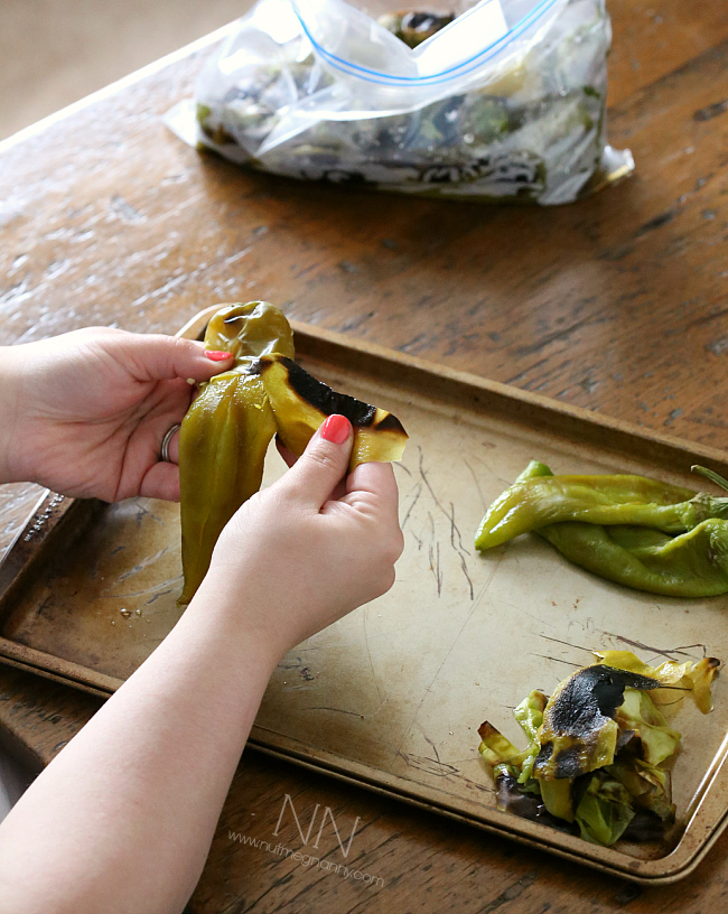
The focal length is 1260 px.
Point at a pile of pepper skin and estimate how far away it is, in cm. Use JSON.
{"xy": [599, 747], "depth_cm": 59.6}
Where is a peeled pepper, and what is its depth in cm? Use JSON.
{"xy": [254, 422], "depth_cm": 69.5}
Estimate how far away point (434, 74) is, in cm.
84.9
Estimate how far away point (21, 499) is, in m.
0.765
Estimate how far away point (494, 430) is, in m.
0.767
